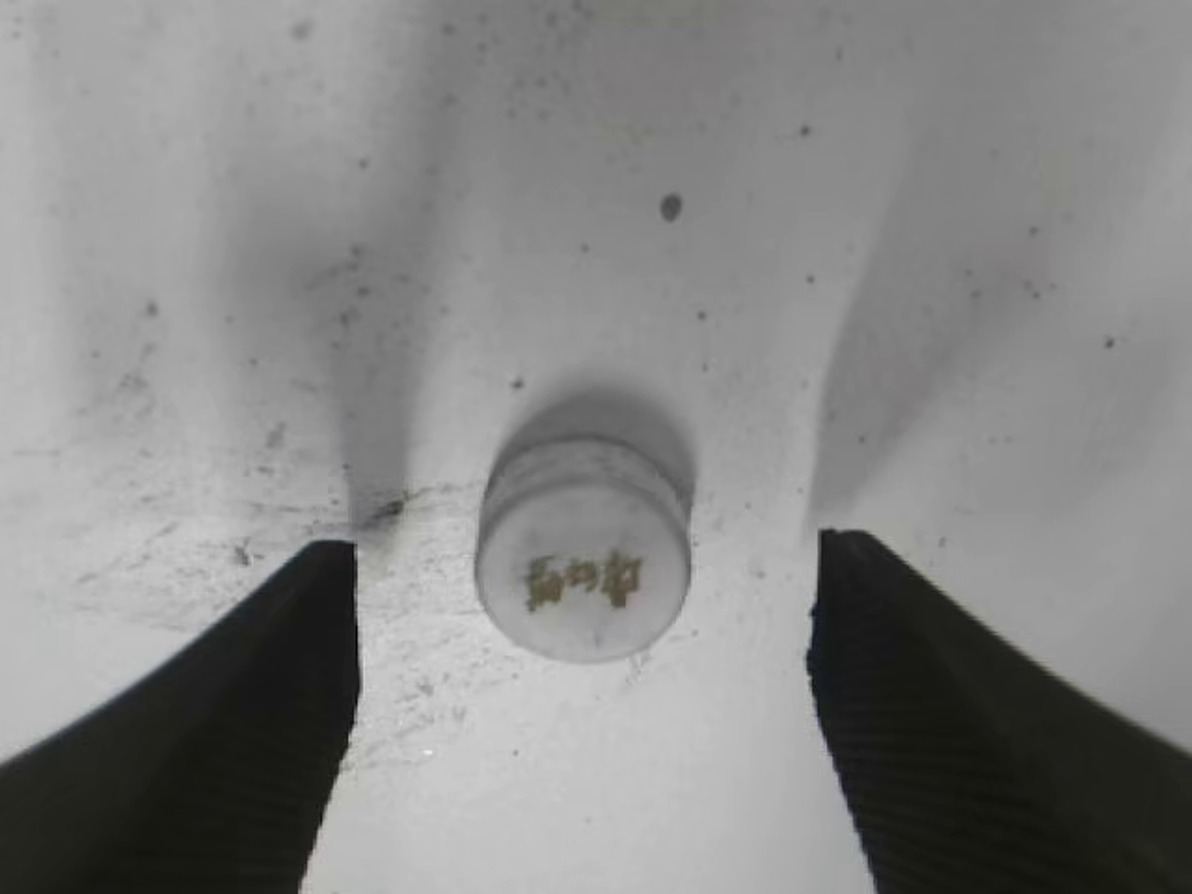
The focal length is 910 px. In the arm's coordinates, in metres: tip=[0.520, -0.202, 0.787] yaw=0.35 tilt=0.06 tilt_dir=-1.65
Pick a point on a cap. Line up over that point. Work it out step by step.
Cap: at (582, 548)
Where the gripper would land: (592, 594)
Offset right in the picture ~ -0.002 m
Offset up in the picture ~ 0.007 m
Picture right, in the arm's axes = (cos(yaw), sin(yaw)) = (cos(0.35), sin(0.35)) = (0.939, 0.343)
Picture up, in the arm's axes = (-sin(yaw), cos(yaw)) = (-0.343, 0.939)
Move = offset right * picture right + offset up * picture up = -0.002 * (0.939, 0.343) + 0.007 * (-0.343, 0.939) = (-0.004, 0.006) m
New position = tip + move = (0.520, -0.202) + (-0.004, 0.006) = (0.516, -0.196) m
Distance to move = sqrt((-0.004)**2 + 0.006**2) = 0.007 m
Lined up to begin with (within 0.02 m)? 0.007 < 0.02, so yes
